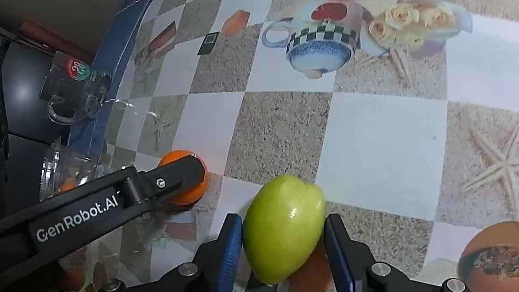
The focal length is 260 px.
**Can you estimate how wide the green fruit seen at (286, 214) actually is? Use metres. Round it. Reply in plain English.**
The green fruit seen at (286, 214) measures 0.03 m across.

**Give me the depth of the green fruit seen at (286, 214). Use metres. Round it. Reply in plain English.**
The depth of the green fruit seen at (286, 214) is 0.10 m.

